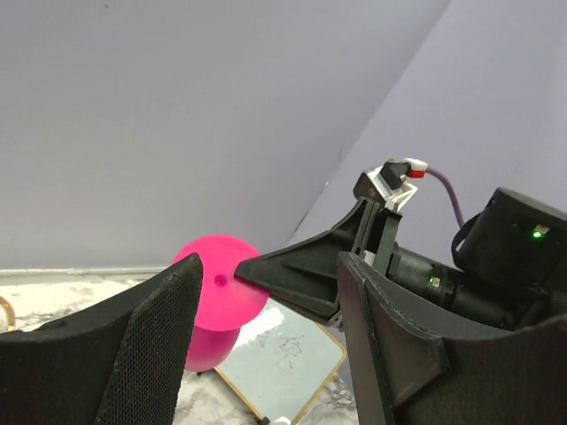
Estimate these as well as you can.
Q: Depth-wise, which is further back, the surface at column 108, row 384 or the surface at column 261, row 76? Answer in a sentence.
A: The surface at column 261, row 76 is the farther one.
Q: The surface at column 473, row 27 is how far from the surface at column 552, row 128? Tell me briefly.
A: Best guess: 272 millimeters.
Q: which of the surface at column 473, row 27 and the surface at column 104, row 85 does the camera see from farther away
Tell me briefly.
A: Farther: the surface at column 473, row 27
